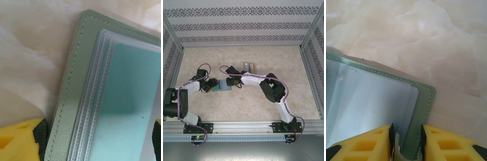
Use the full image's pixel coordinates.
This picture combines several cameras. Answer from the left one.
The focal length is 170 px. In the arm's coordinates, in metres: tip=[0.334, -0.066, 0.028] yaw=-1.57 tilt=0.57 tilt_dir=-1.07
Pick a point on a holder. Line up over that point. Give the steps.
Holder: pixel (98, 137)
Spot straight below the gripper: (93, 120)
Gap right in the picture ~ 0.003 m
Gap up in the picture ~ -0.012 m
Picture right, in the arm's axes = (cos(yaw), sin(yaw)) = (cos(-1.57), sin(-1.57)) = (0.001, -1.000)
Picture up, in the arm's axes = (-sin(yaw), cos(yaw)) = (1.000, 0.001)
Move = gap right * picture right + gap up * picture up = 0.003 * (0.001, -1.000) + (-0.012) * (1.000, 0.001) = (-0.012, -0.003) m
Target = tip + move = (0.334, -0.066) + (-0.012, -0.003) = (0.322, -0.069) m
Distance to move = sqrt((-0.012)**2 + (-0.003)**2) = 0.012 m
Lined up already (within 0.02 m)? 0.012 < 0.02, so yes
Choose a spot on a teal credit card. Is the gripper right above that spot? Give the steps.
Teal credit card: pixel (136, 102)
Spot straight below the gripper: (93, 120)
Gap right in the picture ~ 0.029 m
Gap up in the picture ~ 0.006 m
Picture right, in the arm's axes = (cos(yaw), sin(yaw)) = (cos(-1.57), sin(-1.57)) = (0.001, -1.000)
Picture up, in the arm's axes = (-sin(yaw), cos(yaw)) = (1.000, 0.001)
Move = gap right * picture right + gap up * picture up = 0.029 * (0.001, -1.000) + 0.006 * (1.000, 0.001) = (0.006, -0.029) m
Target = tip + move = (0.334, -0.066) + (0.006, -0.029) = (0.340, -0.095) m
Distance to move = sqrt(0.006**2 + (-0.029)**2) = 0.030 m
Lined up (within 0.02 m)? 0.030 >= 0.02, so no
